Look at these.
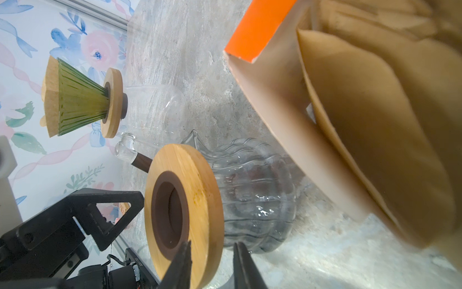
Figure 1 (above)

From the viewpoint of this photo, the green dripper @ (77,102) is 9 inches away.
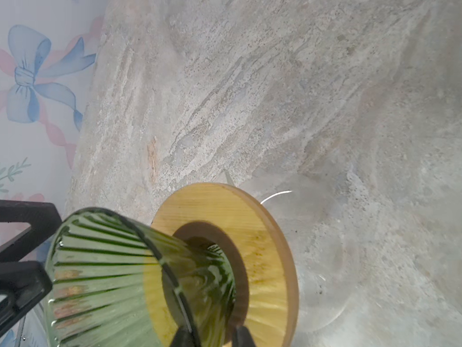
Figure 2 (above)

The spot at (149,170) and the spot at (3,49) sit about 12 inches from each other.
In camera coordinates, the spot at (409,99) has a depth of 9 inches.
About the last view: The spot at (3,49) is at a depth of 17 inches.
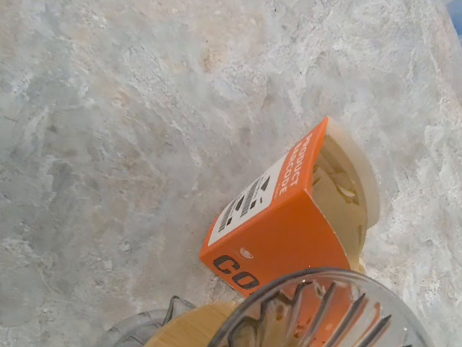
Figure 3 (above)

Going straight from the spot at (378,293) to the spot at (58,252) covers 8 inches.
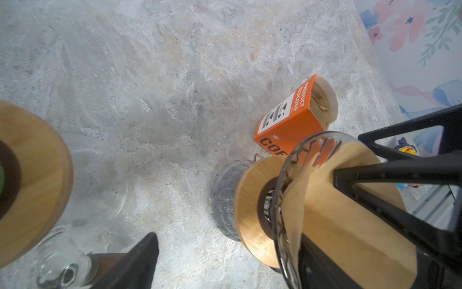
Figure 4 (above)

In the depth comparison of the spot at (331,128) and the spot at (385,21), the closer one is the spot at (331,128).
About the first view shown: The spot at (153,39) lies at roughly 19 inches from the camera.
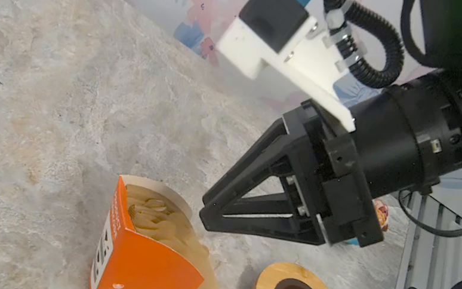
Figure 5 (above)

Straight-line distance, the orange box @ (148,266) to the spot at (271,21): 8 inches.
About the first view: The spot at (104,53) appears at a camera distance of 27 inches.
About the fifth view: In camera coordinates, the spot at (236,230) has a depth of 11 inches.
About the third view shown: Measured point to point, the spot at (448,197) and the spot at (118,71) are 14 inches apart.
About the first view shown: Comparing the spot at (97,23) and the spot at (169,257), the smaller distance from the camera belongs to the spot at (169,257).
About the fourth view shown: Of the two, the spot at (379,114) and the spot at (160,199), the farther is the spot at (379,114).
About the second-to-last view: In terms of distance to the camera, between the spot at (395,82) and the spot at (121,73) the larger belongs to the spot at (395,82).
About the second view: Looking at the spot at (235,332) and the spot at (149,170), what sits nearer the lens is the spot at (235,332).
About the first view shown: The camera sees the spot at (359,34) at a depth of 3 inches.
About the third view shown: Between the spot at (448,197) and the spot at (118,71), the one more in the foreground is the spot at (118,71).
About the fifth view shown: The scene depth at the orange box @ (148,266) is 12 inches.
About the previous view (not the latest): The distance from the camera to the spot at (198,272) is 9 inches.
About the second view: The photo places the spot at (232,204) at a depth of 6 inches.
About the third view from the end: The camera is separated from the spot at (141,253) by 11 inches.
